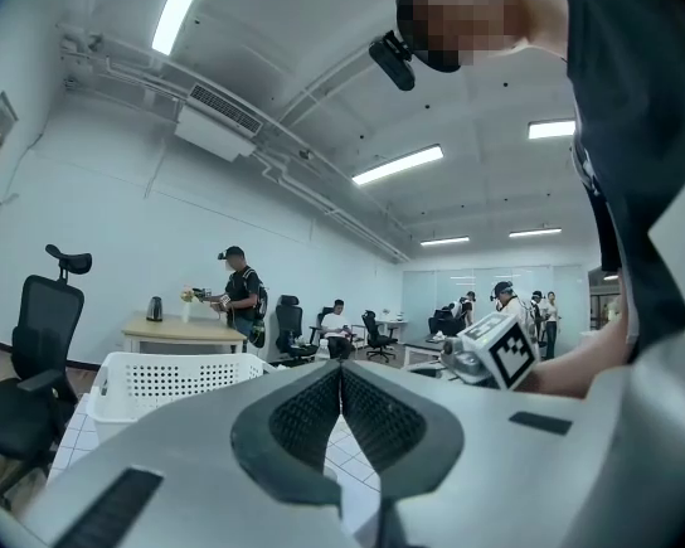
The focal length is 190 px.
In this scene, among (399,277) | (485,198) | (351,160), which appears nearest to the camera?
(351,160)

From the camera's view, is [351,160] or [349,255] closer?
[351,160]

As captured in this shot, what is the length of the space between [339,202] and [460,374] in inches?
154.16

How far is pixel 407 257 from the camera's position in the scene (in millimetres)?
5587

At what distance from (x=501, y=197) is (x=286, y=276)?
16.439 feet

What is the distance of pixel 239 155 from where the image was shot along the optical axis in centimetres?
244.9

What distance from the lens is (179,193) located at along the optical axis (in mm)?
1847

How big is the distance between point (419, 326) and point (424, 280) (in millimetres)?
1410

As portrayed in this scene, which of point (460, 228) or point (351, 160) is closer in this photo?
point (351, 160)

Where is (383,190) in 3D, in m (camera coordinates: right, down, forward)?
(0.926, -1.864, 3.986)

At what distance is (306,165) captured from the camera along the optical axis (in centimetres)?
276.1

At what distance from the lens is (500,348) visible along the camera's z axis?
0.16 metres

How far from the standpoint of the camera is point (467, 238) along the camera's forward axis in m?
4.15

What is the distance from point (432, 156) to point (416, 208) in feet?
9.44

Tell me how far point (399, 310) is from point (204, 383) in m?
5.99

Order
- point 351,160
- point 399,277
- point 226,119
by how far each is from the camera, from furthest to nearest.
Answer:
1. point 399,277
2. point 351,160
3. point 226,119

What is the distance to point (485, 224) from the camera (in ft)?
15.35

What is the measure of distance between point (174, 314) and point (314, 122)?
3244 mm

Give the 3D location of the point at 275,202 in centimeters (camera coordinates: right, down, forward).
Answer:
(-115.0, -122.4, 299.9)

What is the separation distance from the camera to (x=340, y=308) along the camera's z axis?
3471mm

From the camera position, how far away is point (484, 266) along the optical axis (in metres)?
4.59

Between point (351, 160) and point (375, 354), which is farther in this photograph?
point (375, 354)

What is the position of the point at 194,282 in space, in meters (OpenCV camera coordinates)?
(-1.883, 0.130, 2.053)
